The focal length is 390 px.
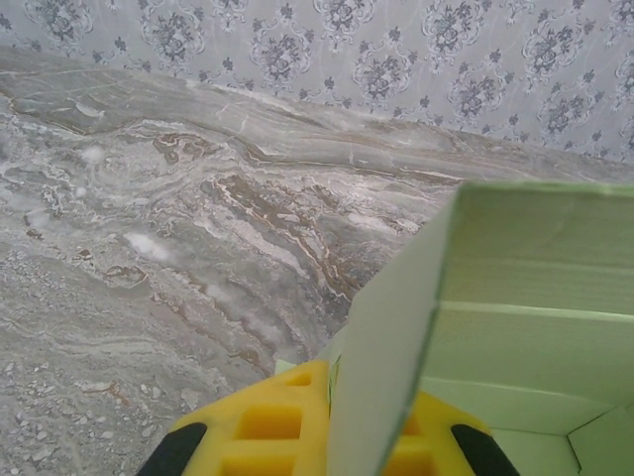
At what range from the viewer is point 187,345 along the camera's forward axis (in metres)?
0.197

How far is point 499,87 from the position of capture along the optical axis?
450 mm

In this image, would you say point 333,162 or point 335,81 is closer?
point 333,162

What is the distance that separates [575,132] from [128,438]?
561mm

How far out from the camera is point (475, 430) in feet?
0.200

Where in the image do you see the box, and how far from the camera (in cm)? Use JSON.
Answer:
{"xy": [535, 327], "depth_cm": 11.2}

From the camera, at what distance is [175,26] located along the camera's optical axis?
407 mm

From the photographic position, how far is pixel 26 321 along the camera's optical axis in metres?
0.190

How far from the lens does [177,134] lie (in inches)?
13.33

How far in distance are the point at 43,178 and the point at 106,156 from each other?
1.85 inches

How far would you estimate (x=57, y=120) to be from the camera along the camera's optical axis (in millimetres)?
319

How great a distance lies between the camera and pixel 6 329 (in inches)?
7.29

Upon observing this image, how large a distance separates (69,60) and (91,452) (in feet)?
1.323

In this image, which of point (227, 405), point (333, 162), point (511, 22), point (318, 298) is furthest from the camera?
point (511, 22)

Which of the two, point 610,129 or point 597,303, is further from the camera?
point 610,129

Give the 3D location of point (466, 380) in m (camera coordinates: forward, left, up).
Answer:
(0.151, -0.056, -0.055)

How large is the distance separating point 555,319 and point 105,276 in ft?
0.714

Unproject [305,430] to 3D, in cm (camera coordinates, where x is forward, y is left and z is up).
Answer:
(6.1, 0.3, -3.0)
